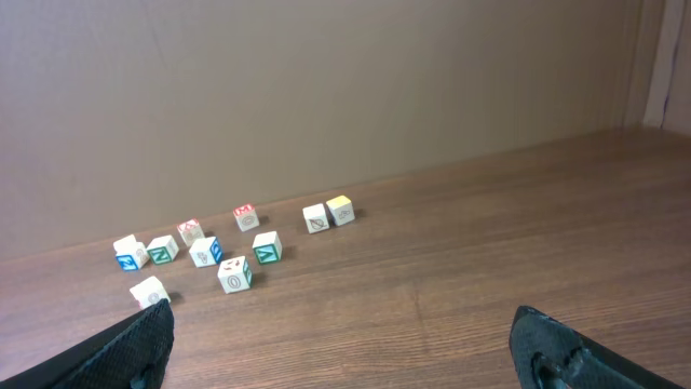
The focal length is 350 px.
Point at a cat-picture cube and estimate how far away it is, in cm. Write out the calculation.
Location: (205, 250)
Endpoints: (202, 238), (208, 265)
Size in the image = sqrt((208 - 202)^2 + (265 - 238)^2) = 28 px
Actual size ≈ 3.9 cm
Distance = focal length * actual size / size in the image = 350 * 3.9 / 28 = 48.8 cm
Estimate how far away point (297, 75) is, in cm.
55.3
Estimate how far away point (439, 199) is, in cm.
52.3
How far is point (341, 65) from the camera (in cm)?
55.0
